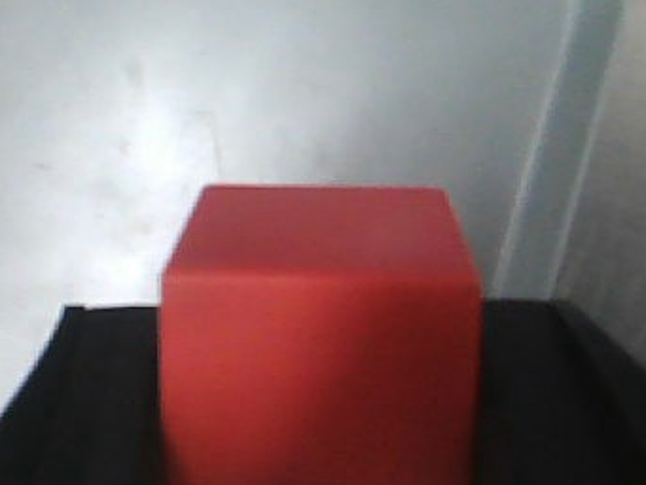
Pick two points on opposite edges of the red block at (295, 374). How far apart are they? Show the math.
True size ≈ 3.4 cm
Endpoints: (161, 373), (475, 376)
Size in pixels = √((475 - 161)² + (376 - 373)²) = 314 px
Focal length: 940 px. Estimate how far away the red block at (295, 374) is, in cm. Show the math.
Distance = focal length · true size / size in pixels = 940 · 3.4 / 314 = 10.2 cm
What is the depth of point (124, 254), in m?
0.247
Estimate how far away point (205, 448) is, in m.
0.101
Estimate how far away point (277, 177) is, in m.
0.250
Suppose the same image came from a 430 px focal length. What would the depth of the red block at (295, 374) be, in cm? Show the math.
Distance = focal length · true size / size in pixels = 430 · 3.4 / 314 = 4.7 cm
